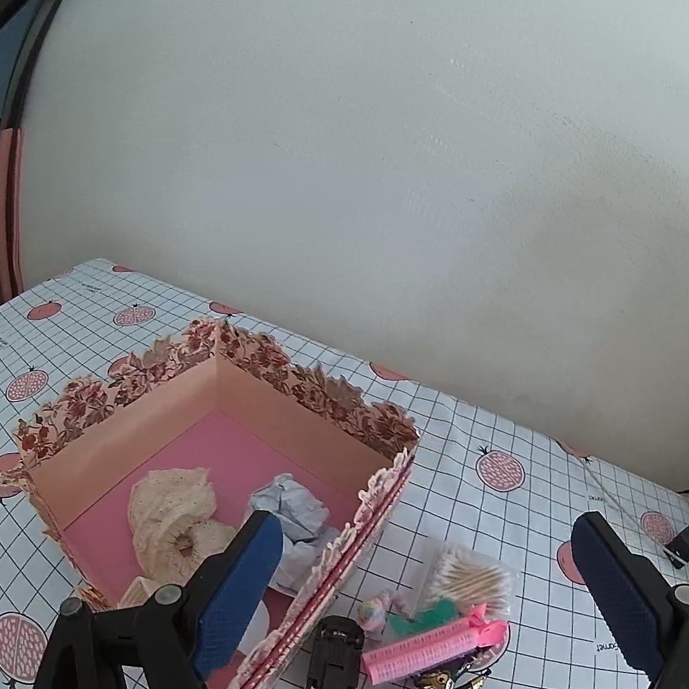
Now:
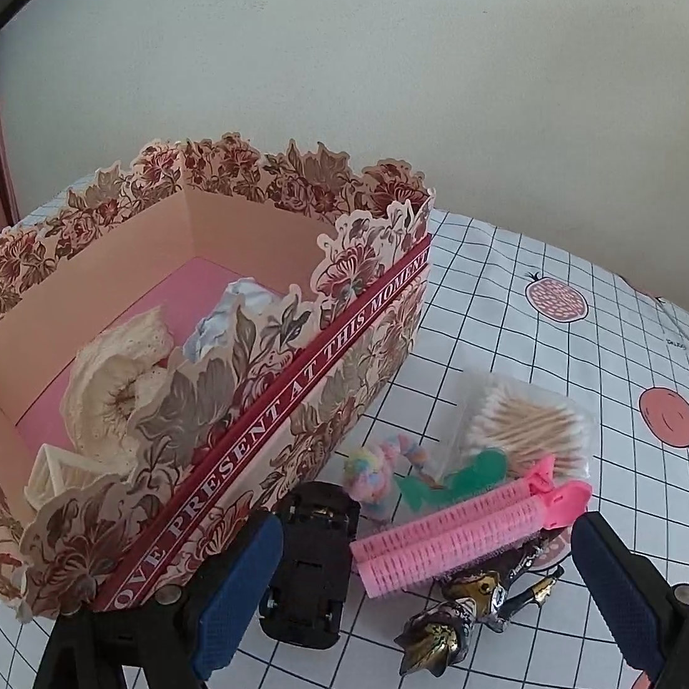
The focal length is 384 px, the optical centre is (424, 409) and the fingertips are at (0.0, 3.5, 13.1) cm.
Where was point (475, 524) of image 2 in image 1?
[436, 644]
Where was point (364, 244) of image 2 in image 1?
[380, 487]
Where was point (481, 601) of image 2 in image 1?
[439, 688]
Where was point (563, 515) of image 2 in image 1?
[489, 640]
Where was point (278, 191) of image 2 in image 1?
[302, 392]
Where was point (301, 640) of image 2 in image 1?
out of view
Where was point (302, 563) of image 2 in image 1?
[331, 665]
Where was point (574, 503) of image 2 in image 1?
[497, 633]
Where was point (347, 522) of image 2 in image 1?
[357, 641]
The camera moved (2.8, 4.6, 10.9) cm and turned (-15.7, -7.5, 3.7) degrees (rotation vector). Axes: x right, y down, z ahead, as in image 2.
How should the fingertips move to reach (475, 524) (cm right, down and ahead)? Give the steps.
Same point in image 1: (436, 644)
Lens distortion: too large to triangulate
Depth by eye ≈ 15.0 cm
Right of the camera ≈ 2.1 cm
Down from the camera ≈ 4.6 cm
Offset = (right, down, depth) - fingertips = (2.1, 4.6, 15.0) - (0.0, 3.5, 13.1) = (2.1, 1.1, 1.9) cm
Is that point where the fingertips would close? no
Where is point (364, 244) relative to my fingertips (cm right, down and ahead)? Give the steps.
Same point in image 1: (380, 487)
Lens distortion: too large to triangulate
Depth by eye ≈ 13.4 cm
Right of the camera ≈ -2.3 cm
Down from the camera ≈ -6.2 cm
Offset = (right, down, depth) - fingertips = (-2.3, -6.2, 13.4) - (0.0, 3.5, 13.1) = (-2.3, -9.7, 0.3) cm
Is that point where the fingertips would close? no
